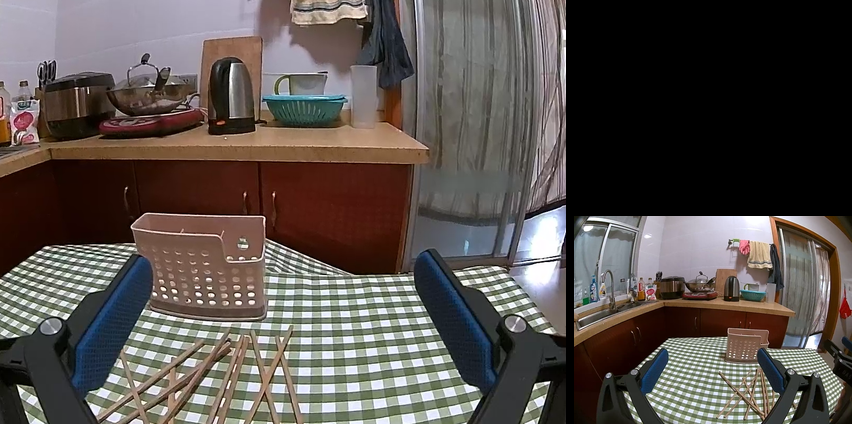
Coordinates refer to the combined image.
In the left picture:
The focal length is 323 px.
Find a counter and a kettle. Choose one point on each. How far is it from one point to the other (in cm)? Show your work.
Counter: at (239, 144), depth ≈ 78.7 cm
Kettle: at (231, 96), depth ≈ 92.0 cm
Gap across the image ≈ 15.5 cm
Depth gap = 92.0 - 78.7 = 13.3 cm
Distance = √(gap across the image² + depth gap²) = √(15.5² + 13.3²) = 20.4 cm
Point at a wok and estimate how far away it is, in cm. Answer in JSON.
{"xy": [147, 94], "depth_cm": 96.9}
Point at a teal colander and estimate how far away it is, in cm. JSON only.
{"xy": [304, 109], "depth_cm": 102.8}
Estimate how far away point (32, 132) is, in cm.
98.4
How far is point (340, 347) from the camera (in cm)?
37.5
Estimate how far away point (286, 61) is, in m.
1.27
